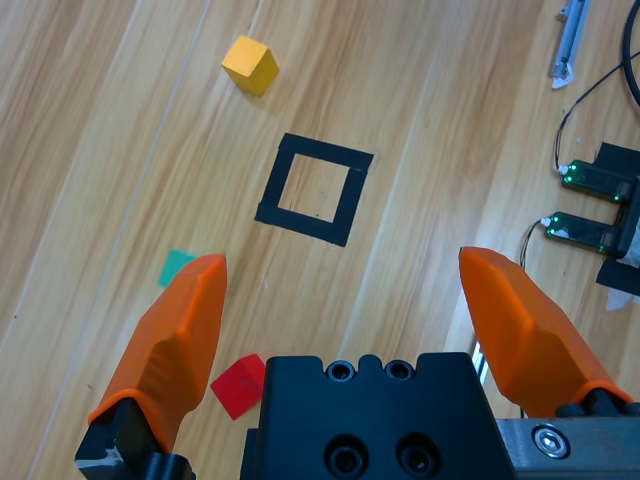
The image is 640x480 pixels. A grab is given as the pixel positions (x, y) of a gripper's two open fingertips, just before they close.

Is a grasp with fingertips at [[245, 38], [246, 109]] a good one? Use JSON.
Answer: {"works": true}

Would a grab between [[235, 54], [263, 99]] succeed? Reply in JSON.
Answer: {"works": true}

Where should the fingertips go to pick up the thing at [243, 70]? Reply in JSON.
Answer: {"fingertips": [[250, 104], [266, 42]]}

